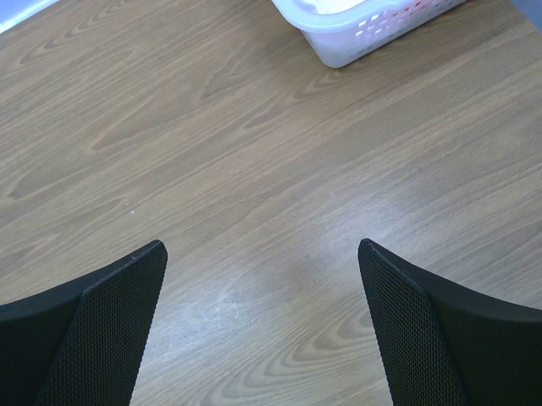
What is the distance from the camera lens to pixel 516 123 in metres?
0.286

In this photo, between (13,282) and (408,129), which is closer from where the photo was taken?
(408,129)

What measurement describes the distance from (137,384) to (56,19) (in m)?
0.448

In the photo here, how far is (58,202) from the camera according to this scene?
1.153 feet

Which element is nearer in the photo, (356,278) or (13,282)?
(356,278)

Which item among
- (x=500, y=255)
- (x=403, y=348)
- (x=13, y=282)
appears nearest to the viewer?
(x=403, y=348)

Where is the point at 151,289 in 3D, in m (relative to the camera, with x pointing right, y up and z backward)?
(-0.048, -0.034, -0.131)

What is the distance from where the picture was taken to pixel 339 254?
28.5 cm

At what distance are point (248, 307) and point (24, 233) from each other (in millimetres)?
258

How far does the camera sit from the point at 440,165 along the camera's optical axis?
0.289 metres

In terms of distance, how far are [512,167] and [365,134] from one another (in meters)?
0.125

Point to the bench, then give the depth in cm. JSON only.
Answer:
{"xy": [254, 127], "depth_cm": 33.1}

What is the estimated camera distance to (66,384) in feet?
0.257

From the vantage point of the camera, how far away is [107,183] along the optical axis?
34.7cm

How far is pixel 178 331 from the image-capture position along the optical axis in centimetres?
29.3

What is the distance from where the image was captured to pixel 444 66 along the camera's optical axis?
311mm

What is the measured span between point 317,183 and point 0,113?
1.293 feet

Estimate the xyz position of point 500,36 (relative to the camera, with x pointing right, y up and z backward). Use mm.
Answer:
(213, 158, -308)
